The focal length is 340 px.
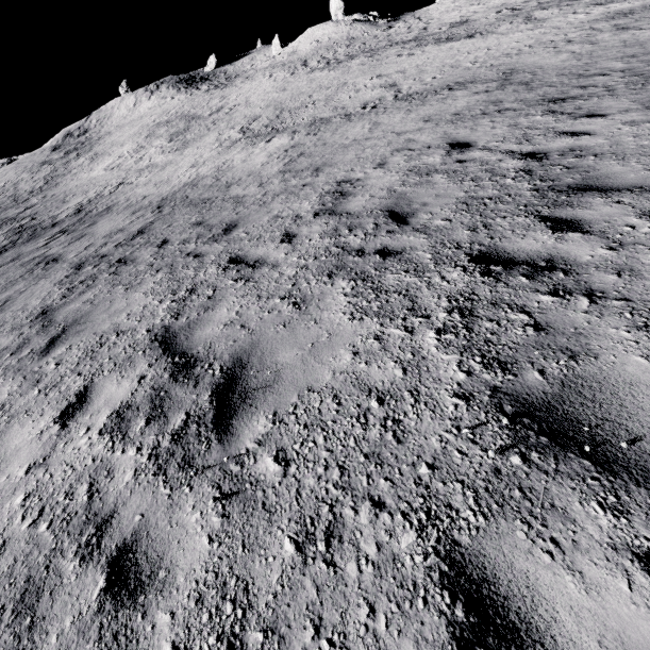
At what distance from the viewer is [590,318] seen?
2672 mm

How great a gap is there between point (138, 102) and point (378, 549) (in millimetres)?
80037

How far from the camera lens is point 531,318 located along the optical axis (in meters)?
2.85

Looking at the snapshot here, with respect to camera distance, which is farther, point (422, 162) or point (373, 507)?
point (422, 162)

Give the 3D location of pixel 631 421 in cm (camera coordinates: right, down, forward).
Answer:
(174, 55, 194)

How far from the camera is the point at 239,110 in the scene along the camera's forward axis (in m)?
30.9

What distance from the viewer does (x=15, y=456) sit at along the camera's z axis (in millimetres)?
3243

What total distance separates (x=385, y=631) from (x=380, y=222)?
5.12 metres

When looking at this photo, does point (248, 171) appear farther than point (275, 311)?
Yes

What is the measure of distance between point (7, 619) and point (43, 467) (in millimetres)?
1293

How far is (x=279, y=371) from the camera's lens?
3.17m

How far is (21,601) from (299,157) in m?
13.5

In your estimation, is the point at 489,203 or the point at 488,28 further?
the point at 488,28

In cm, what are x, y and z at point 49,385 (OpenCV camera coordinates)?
(-346, 76, 422)

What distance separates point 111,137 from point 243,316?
59.2 meters

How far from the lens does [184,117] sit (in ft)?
133

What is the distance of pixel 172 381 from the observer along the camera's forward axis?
3.52 meters

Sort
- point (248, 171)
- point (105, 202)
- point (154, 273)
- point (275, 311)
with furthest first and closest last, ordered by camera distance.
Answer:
point (105, 202), point (248, 171), point (154, 273), point (275, 311)

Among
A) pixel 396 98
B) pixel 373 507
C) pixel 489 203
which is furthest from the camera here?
pixel 396 98

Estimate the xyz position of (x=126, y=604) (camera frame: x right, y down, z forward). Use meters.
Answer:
(-1.11, 1.56, 1.87)

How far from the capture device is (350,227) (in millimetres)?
5804

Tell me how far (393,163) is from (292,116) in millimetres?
16510

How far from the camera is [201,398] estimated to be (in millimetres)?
3166
